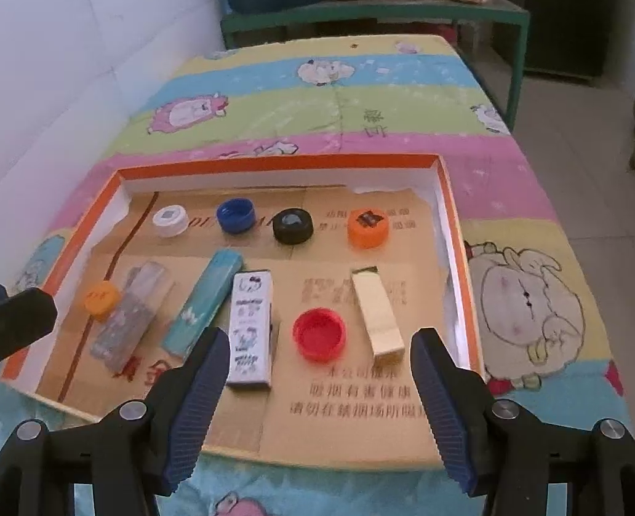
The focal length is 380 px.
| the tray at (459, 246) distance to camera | 22.2 cm |
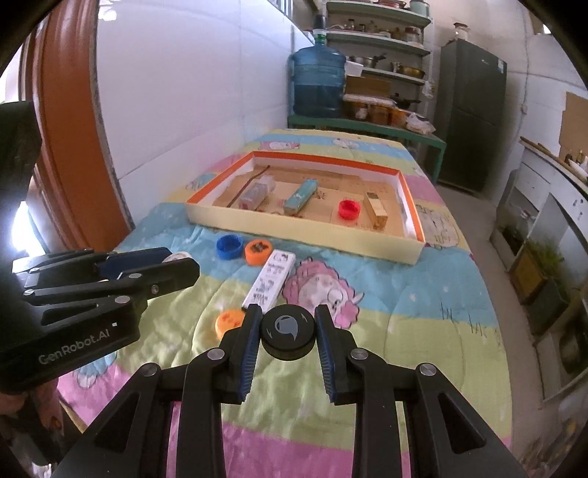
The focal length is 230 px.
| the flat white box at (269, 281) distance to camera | 20.5 cm |
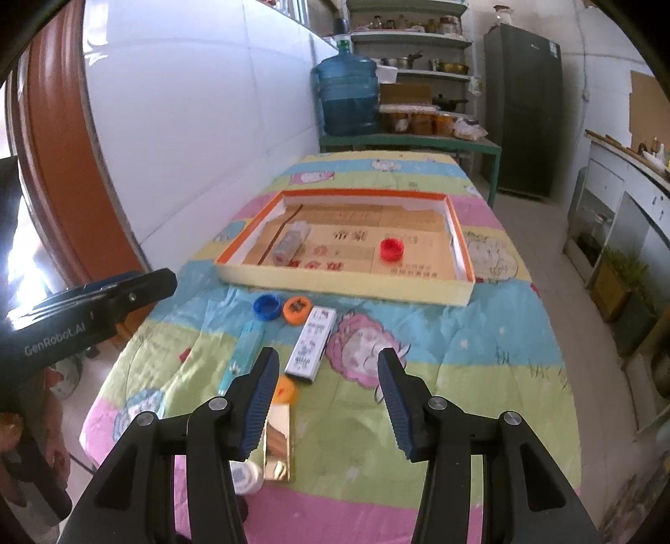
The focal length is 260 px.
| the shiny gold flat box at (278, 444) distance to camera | 15.4 cm |
